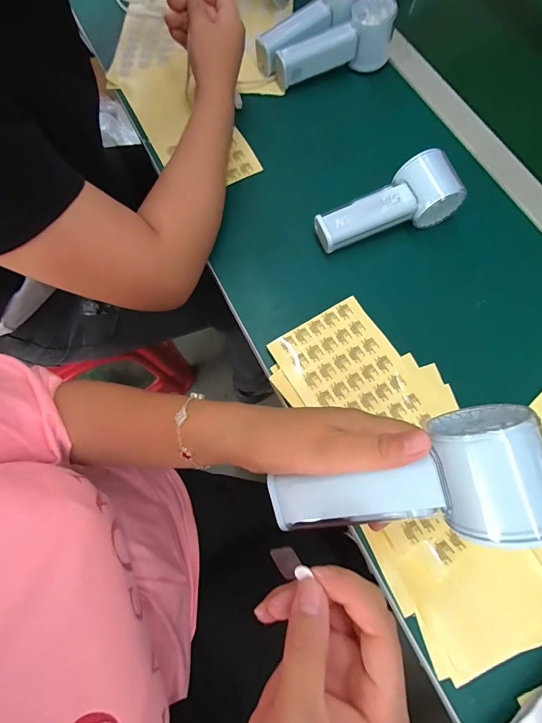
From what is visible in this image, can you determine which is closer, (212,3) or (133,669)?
(133,669)

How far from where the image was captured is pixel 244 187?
437mm

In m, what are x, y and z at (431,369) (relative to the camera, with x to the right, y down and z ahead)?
(0.159, 0.008, 0.365)

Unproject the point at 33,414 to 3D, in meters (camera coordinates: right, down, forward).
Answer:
(-0.191, 0.042, 0.286)

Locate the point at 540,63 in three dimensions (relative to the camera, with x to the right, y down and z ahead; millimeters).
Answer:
(508, -564, 684)

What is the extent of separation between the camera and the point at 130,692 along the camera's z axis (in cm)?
22.0

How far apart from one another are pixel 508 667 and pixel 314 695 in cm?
22.5

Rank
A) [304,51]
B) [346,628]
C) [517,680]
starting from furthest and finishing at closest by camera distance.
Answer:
[304,51] > [517,680] > [346,628]

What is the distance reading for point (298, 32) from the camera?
461mm

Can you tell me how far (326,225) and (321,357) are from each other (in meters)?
0.14

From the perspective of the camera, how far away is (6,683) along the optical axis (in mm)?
185

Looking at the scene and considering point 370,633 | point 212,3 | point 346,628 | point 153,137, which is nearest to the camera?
point 370,633

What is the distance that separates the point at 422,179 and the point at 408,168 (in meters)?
0.02

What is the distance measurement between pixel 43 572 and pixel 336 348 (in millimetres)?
283

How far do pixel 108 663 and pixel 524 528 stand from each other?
9.62 inches

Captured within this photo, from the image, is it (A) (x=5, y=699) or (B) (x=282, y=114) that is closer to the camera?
(A) (x=5, y=699)

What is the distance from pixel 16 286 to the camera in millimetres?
442

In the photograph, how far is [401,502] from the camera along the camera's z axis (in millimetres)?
207

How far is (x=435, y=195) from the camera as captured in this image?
366 mm

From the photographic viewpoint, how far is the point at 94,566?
0.24m

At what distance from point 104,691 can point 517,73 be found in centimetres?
106.6

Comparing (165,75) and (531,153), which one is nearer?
(165,75)

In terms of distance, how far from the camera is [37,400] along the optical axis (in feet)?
0.97
